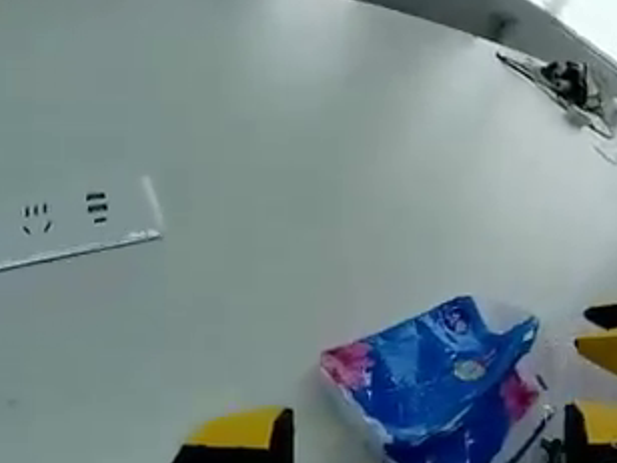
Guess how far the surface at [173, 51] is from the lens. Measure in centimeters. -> ~40.8 centimeters
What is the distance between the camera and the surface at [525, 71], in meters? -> ~1.027 meters
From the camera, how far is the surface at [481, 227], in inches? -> ~14.3 inches
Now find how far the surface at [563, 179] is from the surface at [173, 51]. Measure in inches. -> ~21.6 inches
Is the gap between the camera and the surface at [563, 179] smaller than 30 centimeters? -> no
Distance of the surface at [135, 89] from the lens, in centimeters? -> ~34.1 centimeters
